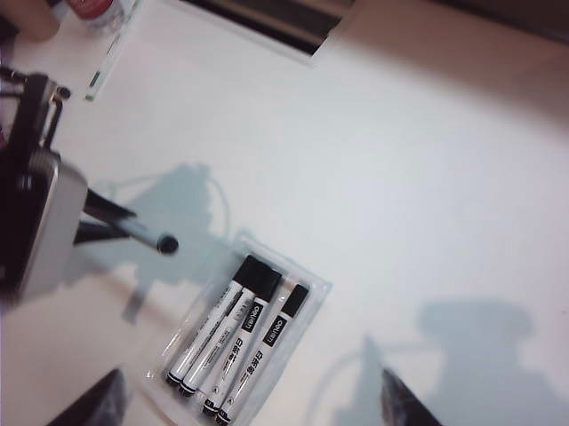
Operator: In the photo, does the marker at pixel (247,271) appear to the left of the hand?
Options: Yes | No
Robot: Yes
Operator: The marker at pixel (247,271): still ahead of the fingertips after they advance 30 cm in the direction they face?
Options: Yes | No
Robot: No
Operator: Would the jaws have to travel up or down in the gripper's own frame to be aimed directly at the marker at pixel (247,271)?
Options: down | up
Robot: down
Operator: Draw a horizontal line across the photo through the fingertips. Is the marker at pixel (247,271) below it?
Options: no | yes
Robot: no
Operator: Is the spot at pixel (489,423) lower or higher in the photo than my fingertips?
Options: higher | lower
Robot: lower
